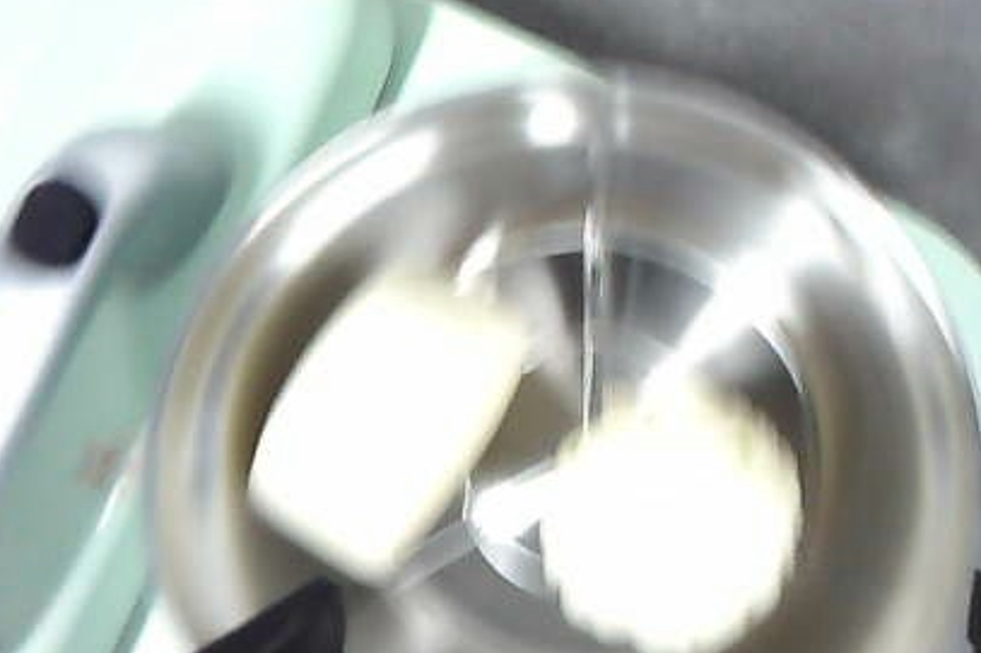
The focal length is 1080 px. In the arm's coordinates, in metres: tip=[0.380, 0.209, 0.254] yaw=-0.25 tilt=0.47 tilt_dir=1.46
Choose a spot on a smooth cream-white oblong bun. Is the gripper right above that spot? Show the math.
Smooth cream-white oblong bun: at (386, 413)
Spot straight below the gripper: (688, 544)
Error right in the image ≈ -0.061 m
Error up in the image ≈ 0.026 m
Image right, in the arm's axes = (cos(yaw), sin(yaw)) = (cos(-0.25), sin(-0.25)) = (0.969, -0.247)
Image up, in the arm's axes = (-sin(yaw), cos(yaw)) = (0.247, 0.969)
Move = error right × image right + error up × image up = -0.061 × (0.969, -0.247) + 0.026 × (0.247, 0.969) = (-0.053, 0.040) m
Target = tip + move = (0.380, 0.209) + (-0.053, 0.040) = (0.327, 0.249) m
Distance to move = √((-0.053)² + 0.040²) = 0.066 m
Lined up (within 0.02 m)? 0.066 ≥ 0.02, so no
